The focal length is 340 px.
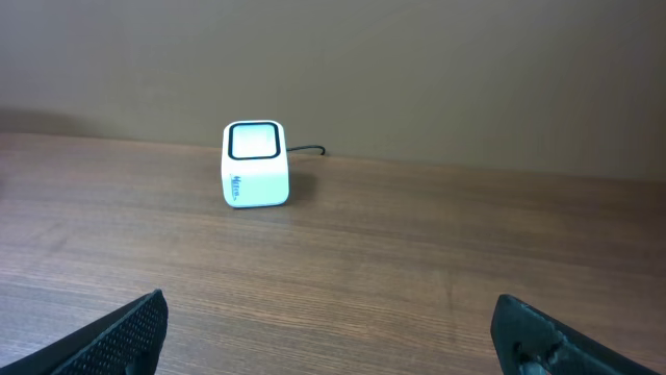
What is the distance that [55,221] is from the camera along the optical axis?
0.434 m

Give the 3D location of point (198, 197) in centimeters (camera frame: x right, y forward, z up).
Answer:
(-19.3, 49.5, -1.6)

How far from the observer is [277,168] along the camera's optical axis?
46.1 centimetres

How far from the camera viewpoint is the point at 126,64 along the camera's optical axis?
622 millimetres

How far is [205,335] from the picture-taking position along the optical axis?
11.33 inches

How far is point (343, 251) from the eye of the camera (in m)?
0.391

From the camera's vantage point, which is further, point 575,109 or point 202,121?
point 202,121

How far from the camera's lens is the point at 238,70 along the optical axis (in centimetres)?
59.6

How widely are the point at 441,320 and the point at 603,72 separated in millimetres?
476

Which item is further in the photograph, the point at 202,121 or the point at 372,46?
the point at 202,121

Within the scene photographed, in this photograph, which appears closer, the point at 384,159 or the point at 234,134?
the point at 234,134

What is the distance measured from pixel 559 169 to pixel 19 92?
105.7 cm

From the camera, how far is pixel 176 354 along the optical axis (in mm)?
272

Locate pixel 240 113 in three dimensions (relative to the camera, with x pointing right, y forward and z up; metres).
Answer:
(-0.166, 0.633, 0.138)

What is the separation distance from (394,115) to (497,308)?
0.525 metres

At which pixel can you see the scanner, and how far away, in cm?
(255,165), 45.7 cm

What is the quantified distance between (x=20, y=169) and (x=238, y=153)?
40.8 centimetres

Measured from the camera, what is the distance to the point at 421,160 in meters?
0.621
